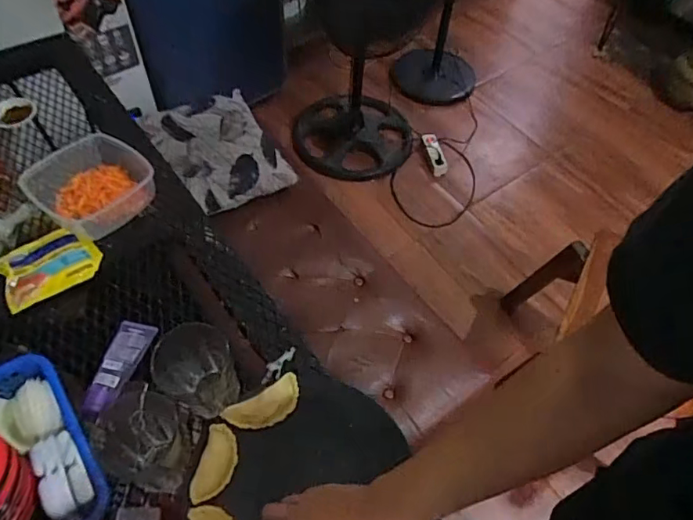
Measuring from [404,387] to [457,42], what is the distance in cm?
163.9

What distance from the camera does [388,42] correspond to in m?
1.85

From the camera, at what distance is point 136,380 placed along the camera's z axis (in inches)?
26.96

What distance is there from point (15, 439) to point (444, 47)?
2.00 metres

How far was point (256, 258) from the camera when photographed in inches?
45.55

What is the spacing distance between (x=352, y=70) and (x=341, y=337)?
4.214 ft

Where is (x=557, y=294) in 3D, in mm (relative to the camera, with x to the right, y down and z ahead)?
(622, 100, 1507)

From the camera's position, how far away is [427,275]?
64.80 inches

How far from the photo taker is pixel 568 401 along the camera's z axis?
0.42m

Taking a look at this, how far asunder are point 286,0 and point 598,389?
2.18 m

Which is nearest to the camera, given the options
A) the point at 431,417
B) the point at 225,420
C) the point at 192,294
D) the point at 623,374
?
the point at 623,374

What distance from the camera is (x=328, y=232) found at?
1.24 meters

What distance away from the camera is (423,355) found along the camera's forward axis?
3.601 ft

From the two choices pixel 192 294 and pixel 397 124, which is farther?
pixel 397 124

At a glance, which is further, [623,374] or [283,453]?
[283,453]

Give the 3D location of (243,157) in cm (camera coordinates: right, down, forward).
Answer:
(-24.8, -24.9, 124.6)

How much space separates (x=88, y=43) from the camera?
1468 millimetres

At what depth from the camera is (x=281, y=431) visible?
642 millimetres

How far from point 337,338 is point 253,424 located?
450mm

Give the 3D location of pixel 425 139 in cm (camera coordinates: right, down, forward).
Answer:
(29.1, -44.5, 188.4)

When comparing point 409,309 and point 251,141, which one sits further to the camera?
point 251,141

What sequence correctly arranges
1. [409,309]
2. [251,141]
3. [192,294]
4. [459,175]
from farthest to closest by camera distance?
1. [459,175]
2. [251,141]
3. [409,309]
4. [192,294]

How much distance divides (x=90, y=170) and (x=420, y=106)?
1413 millimetres
